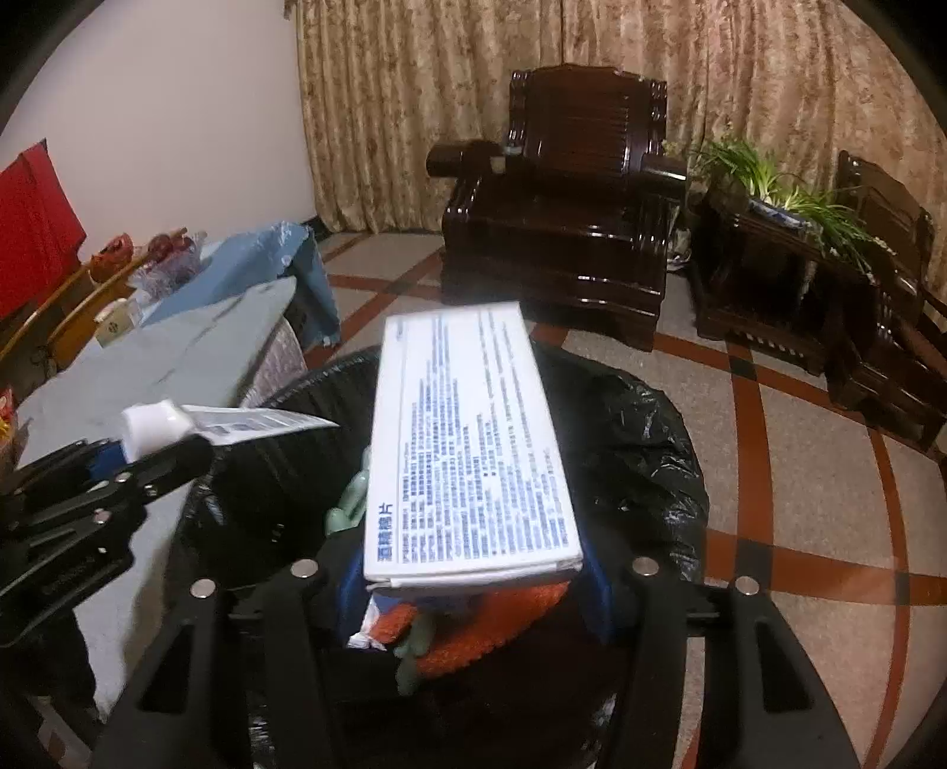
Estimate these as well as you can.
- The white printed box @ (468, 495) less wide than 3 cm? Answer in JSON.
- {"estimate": false}
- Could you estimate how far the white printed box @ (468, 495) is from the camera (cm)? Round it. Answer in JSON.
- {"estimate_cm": 10}
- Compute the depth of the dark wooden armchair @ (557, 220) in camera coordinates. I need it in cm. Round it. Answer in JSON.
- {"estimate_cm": 107}
